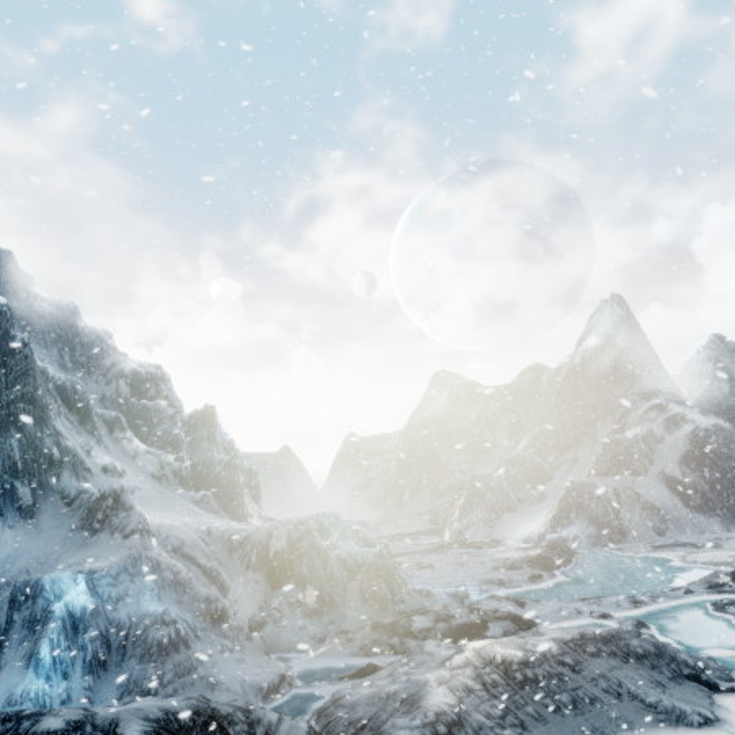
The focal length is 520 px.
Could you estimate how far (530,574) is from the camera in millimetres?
33080

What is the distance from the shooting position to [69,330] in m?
44.2

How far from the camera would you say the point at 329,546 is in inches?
1071

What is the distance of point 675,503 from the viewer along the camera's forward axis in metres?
48.1

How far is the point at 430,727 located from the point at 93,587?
1221 cm

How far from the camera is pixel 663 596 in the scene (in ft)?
80.6

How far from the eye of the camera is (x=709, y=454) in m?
50.8

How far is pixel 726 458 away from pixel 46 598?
5644cm

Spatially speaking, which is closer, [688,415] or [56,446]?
[56,446]

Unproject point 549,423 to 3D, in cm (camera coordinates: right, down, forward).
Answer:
(2593, 822, 7319)

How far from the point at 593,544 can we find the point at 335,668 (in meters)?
33.6

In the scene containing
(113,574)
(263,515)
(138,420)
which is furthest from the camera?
(263,515)

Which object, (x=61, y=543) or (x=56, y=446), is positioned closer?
(x=61, y=543)

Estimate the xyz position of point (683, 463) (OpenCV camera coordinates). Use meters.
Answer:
(32.11, 9.84, 51.86)

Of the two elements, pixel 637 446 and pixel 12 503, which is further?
pixel 637 446

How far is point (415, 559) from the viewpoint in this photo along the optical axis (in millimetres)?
44423

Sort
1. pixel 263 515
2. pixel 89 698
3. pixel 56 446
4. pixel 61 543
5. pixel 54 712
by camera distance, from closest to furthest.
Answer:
1. pixel 54 712
2. pixel 89 698
3. pixel 61 543
4. pixel 56 446
5. pixel 263 515

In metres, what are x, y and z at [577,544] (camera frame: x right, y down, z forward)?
(18.37, 15.58, 44.54)

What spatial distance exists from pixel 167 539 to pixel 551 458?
55.5 metres

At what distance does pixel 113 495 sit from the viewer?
23494mm

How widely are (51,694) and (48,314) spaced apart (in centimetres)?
3573

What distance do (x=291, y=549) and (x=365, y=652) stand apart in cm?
706

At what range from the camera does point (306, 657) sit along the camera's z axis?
2031 cm
